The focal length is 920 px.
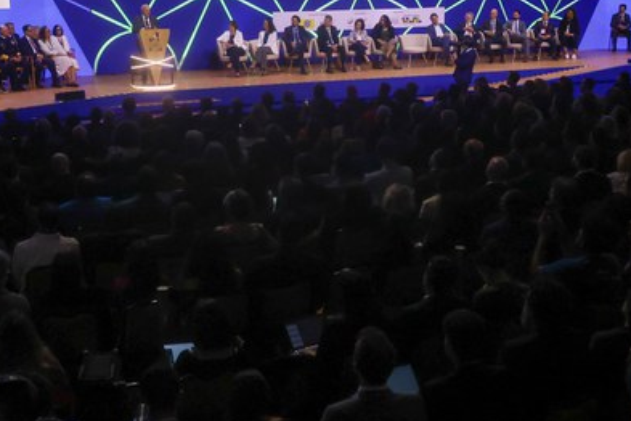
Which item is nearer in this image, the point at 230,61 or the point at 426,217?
the point at 426,217

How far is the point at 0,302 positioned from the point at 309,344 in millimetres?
1283

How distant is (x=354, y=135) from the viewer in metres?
7.56

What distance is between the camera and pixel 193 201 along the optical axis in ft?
18.0

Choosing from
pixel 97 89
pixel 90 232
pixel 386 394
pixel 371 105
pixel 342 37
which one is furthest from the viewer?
pixel 342 37

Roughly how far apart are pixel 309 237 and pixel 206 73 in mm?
10711

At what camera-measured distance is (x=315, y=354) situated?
3469 mm

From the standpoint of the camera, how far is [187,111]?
7993mm

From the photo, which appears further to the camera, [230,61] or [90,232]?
[230,61]

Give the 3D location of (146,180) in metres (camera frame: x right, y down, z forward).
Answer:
(-1.01, -0.18, 5.47)

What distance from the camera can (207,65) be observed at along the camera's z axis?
1583 centimetres

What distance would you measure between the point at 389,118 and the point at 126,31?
343 inches

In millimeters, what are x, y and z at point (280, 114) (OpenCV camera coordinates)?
(-308, -830, 7912)

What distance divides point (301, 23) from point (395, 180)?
31.8 ft

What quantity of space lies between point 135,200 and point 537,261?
236 centimetres

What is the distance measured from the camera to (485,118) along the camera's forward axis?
752 cm

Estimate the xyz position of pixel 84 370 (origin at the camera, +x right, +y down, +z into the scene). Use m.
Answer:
(-0.61, 0.42, 2.45)

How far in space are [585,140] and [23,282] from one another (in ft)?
14.7

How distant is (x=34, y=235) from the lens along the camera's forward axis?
4.75m

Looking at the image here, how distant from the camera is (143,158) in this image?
6.37 meters

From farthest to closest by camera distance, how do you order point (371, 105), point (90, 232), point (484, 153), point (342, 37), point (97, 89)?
point (342, 37) > point (97, 89) > point (371, 105) > point (484, 153) > point (90, 232)

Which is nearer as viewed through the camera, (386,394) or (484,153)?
(386,394)

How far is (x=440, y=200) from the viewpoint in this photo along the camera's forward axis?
204 inches
